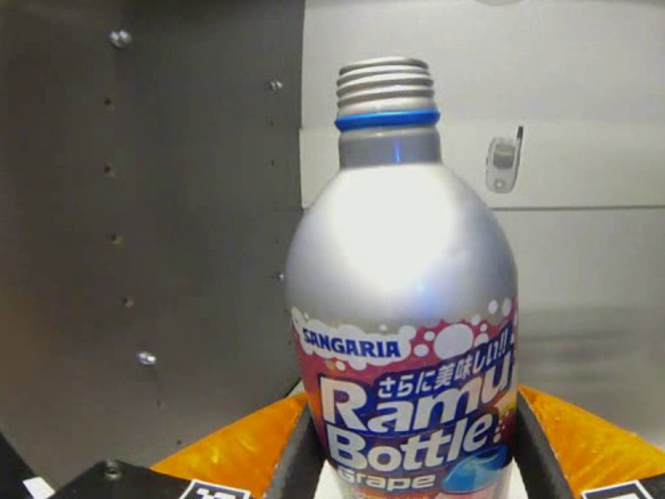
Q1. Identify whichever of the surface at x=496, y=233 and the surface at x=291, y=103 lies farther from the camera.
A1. the surface at x=291, y=103

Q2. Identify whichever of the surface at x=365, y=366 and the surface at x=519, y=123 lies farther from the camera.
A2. the surface at x=519, y=123

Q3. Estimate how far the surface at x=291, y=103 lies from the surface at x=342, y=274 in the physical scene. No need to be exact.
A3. roughly 0.27 meters

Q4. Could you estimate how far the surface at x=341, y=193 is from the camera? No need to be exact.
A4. roughly 0.10 meters

